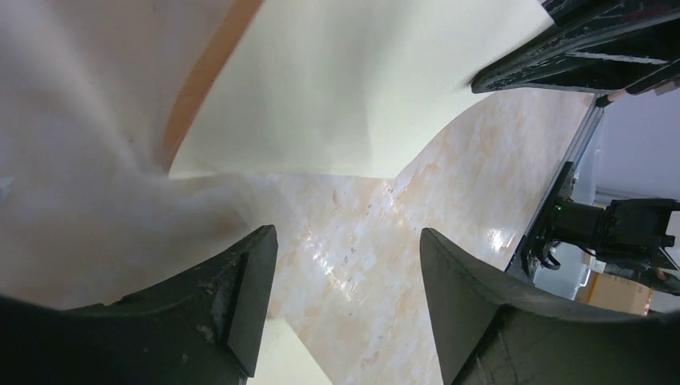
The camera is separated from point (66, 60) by 10 cm.
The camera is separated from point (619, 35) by 13 cm.
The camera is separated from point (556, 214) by 50 cm.
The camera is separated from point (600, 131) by 69 cm.
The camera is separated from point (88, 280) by 11 cm.
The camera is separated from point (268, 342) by 17 cm.
